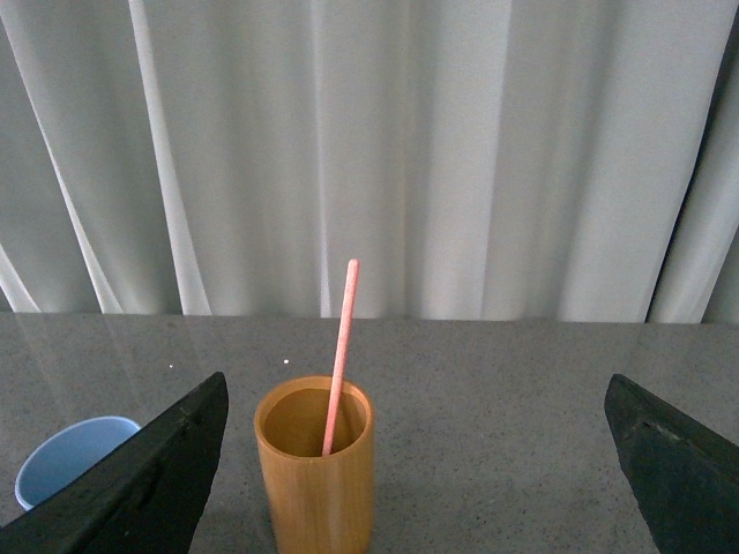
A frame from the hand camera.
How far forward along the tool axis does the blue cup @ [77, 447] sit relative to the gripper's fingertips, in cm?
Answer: That'd be 15.8 centimetres.
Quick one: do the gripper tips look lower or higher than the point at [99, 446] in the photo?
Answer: In the photo, the gripper tips appear higher than the point at [99, 446].
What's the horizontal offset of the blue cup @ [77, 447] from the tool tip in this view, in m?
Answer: About 0.228 metres to the left.
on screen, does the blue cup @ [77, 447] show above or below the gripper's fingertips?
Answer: The blue cup @ [77, 447] appears below the gripper's fingertips in the image.
